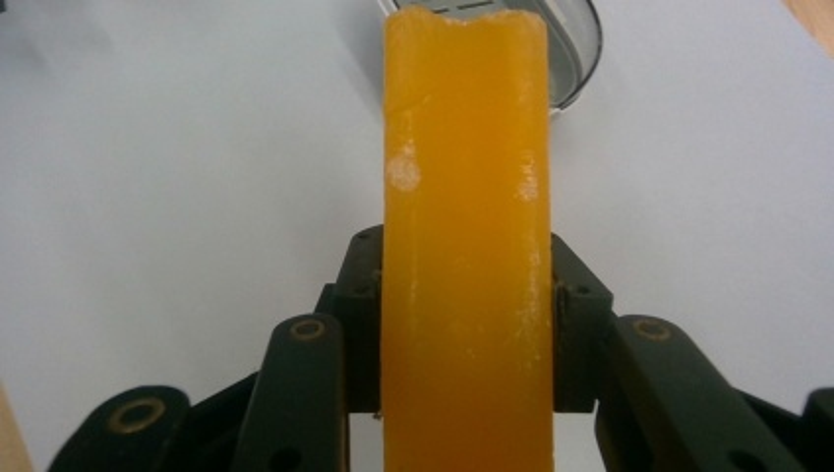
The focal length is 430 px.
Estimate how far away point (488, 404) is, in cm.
7.2
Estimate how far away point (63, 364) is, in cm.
21.2
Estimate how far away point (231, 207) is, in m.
0.231
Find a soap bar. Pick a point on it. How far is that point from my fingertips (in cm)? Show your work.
Where the fingertips would meet: at (449, 268), depth ≈ 11.2 cm
Soap bar: at (467, 282), depth ≈ 7.4 cm
Ahead = object depth - fingertip depth = 7.4 - 11.2 = -3.8 cm
Right of the fingertips ≈ 0.0 cm
Down from the fingertips ≈ 0.0 cm
Total distance = sqrt(ahead^2 + right^2 + down^2) = sqrt((-3.8)^2 + 0.0^2 + 0.0^2) = 3.8 cm
